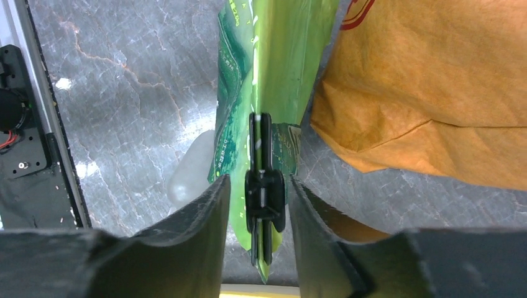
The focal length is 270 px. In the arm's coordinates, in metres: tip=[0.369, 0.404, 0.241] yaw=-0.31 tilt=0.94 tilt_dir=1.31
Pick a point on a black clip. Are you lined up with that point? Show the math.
Black clip: at (266, 198)
Spot straight below the gripper: (260, 180)
Error right in the image ≈ 0.003 m
Error up in the image ≈ -0.010 m
Image right, in the arm's axes = (cos(yaw), sin(yaw)) = (cos(-0.31), sin(-0.31)) = (0.952, -0.305)
Image up, in the arm's axes = (-sin(yaw), cos(yaw)) = (0.305, 0.952)
Move = error right × image right + error up × image up = 0.003 × (0.952, -0.305) + (-0.010) × (0.305, 0.952) = (0.000, -0.010) m
New position = tip + move = (0.369, 0.404) + (0.000, -0.010) = (0.369, 0.394) m
Distance to move = √(0.000² + (-0.010)²) = 0.010 m
Lined up (within 0.02 m)? 0.010 < 0.02, so yes
